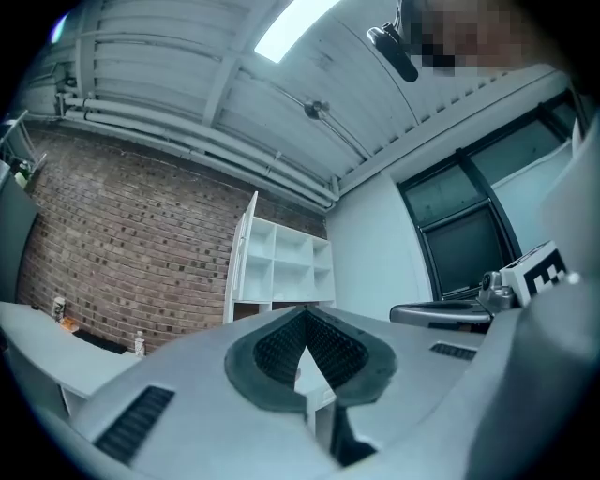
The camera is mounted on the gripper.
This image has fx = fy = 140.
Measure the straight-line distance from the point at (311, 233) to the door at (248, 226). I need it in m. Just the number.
1.250
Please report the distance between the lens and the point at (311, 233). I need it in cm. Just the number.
191.8
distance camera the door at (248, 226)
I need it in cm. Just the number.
73.9
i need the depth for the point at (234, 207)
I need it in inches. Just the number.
52.8
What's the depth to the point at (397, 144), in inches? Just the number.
51.9
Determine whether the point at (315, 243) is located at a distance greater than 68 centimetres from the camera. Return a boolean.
True
